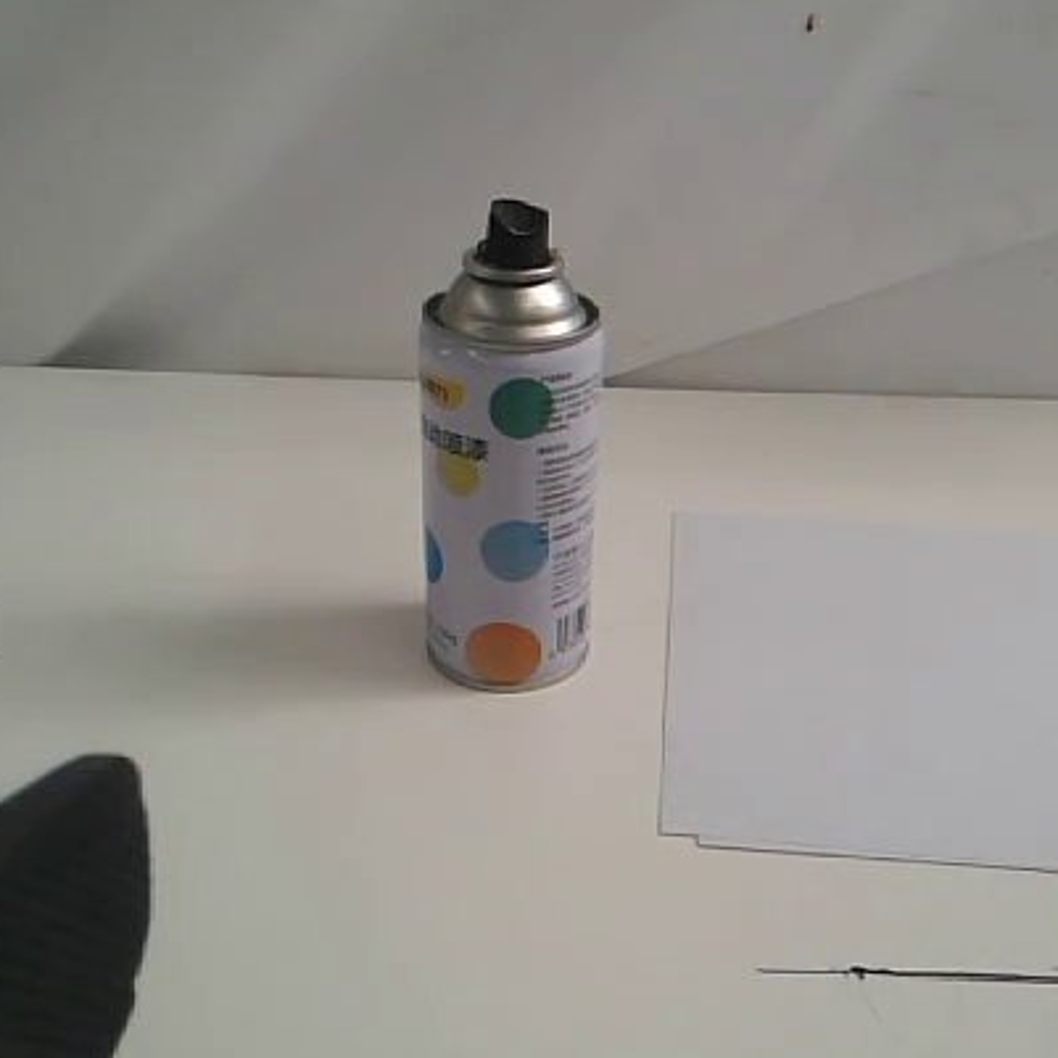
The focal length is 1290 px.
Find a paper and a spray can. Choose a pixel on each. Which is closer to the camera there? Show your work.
Paper: pixel (1038, 682), depth: about 47.9 cm
Spray can: pixel (513, 476), depth: about 42.0 cm
Depths: 42.0 < 47.9
Closer to the camera: spray can
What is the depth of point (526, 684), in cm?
46.1
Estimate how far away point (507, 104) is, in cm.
61.9
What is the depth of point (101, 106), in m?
0.615
